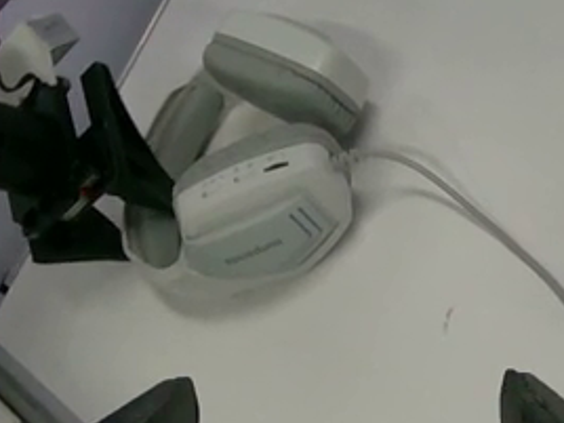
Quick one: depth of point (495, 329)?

43.2 cm

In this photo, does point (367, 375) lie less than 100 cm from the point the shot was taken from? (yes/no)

yes

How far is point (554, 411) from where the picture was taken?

11.5 cm

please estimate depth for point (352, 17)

60.9 cm

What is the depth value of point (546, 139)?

46.0 cm

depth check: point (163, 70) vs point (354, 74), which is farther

point (163, 70)

